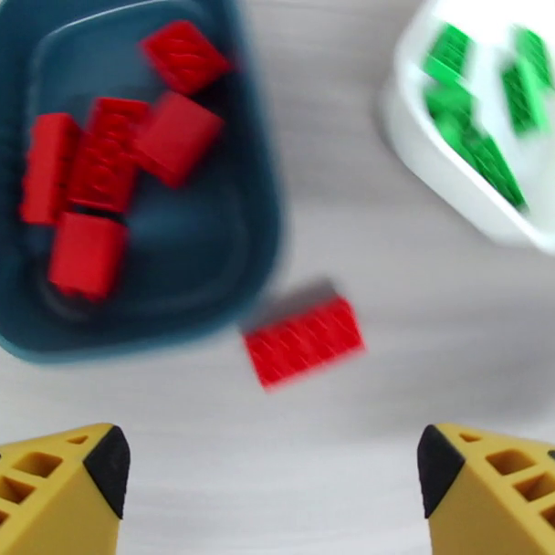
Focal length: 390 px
**Before grasping the small red studded plastic brick @ (182, 55), what lateral and vertical alignment move is needed in centimeters? Return JSON. Positive means left and up.**
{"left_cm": 4.9, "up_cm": 10.6}

**What is the forward (approach-axis) distance from the jaw tips to the small red studded plastic brick @ (182, 55) in centimeters? Return JSON.**
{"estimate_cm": 17.9}

**How far in front of the tool tip does the dark teal-blue rounded plastic bin @ (204, 239) sit along the gripper's axis, ignoring sideways offset in centimeters? Return JSON.**
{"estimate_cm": 14.5}

**How much must you move, and which ways, to put your fingers on the shallow white plastic bin @ (554, 164) in centimeters? Return JSON. Count left and up and forward as positive.**
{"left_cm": -22.6, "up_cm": 5.5, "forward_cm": 17.3}

**Which direction and how far sideways to align the fingertips with the dark teal-blue rounded plastic bin @ (204, 239) in centimeters? Return JSON. Count left as positive.**
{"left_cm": 3.4}

